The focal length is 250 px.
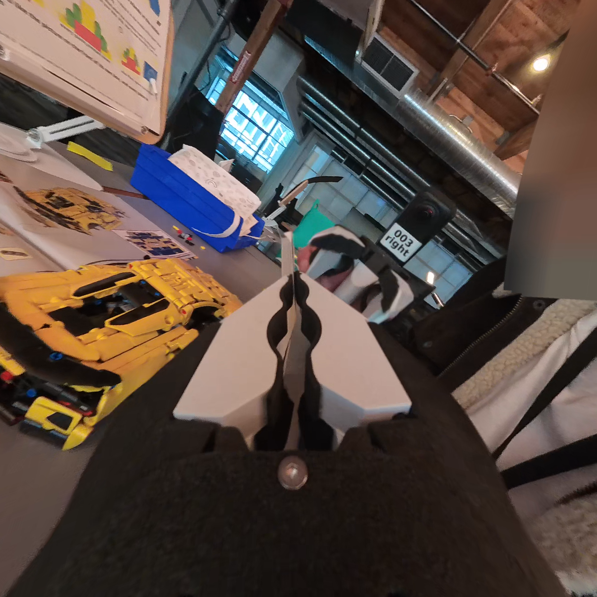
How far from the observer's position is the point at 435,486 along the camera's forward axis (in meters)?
0.048

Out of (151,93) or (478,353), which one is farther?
(151,93)

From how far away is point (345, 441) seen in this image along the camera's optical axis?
0.058 metres

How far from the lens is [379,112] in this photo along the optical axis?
181.91 inches

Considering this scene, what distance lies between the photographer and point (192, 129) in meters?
1.317

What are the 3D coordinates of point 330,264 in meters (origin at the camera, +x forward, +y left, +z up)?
(0.246, -0.032, 0.034)

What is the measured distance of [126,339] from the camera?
0.177 meters

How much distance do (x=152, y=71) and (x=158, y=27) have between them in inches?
2.51

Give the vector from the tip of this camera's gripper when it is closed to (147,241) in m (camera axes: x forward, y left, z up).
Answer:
(0.263, 0.251, 0.080)

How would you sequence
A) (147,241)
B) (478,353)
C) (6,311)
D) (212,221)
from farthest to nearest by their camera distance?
(212,221), (147,241), (478,353), (6,311)

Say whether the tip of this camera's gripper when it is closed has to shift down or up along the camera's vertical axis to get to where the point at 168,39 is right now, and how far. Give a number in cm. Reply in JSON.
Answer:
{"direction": "up", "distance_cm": 43.6}

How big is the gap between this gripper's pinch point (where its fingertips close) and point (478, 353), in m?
0.268

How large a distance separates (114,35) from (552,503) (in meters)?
0.718

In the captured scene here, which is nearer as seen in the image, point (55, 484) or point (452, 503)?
point (452, 503)

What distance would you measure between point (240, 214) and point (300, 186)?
101.4 centimetres

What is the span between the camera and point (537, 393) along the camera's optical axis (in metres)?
0.251

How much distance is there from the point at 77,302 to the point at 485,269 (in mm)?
488

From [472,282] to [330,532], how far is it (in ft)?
1.453

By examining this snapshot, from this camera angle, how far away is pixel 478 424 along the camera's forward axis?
275 millimetres

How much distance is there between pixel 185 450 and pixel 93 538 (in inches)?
0.71

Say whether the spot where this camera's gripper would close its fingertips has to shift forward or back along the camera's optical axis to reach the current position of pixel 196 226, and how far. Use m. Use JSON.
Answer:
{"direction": "forward", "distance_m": 0.436}

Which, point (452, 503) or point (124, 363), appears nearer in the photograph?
point (452, 503)

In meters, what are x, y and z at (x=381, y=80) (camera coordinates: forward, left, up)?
(2.900, -0.956, 2.529)

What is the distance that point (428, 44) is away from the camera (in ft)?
10.442

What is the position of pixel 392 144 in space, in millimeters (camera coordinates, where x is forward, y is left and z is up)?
(4962, -1863, 3052)

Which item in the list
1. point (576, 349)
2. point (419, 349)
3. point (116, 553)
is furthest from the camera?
point (419, 349)

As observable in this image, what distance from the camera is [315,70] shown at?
190.60 inches
